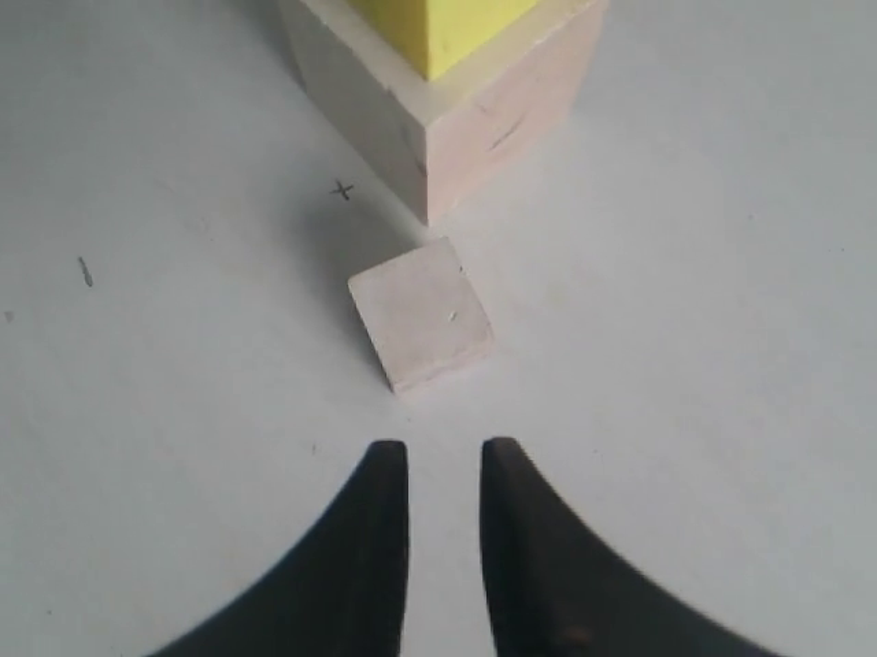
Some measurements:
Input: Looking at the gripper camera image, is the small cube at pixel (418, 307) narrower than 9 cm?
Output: yes
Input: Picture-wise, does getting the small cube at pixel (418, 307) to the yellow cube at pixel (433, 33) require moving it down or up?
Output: up
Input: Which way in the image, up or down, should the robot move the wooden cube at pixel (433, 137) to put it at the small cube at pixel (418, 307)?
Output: down
